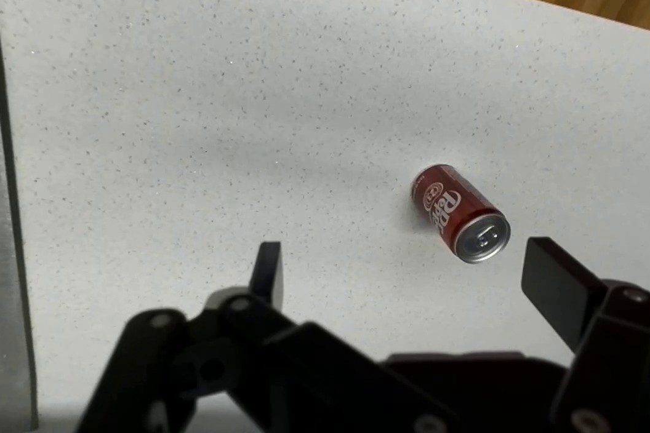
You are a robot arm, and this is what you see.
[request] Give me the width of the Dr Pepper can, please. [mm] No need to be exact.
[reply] 53 mm
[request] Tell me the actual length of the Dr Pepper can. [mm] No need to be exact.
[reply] 113 mm
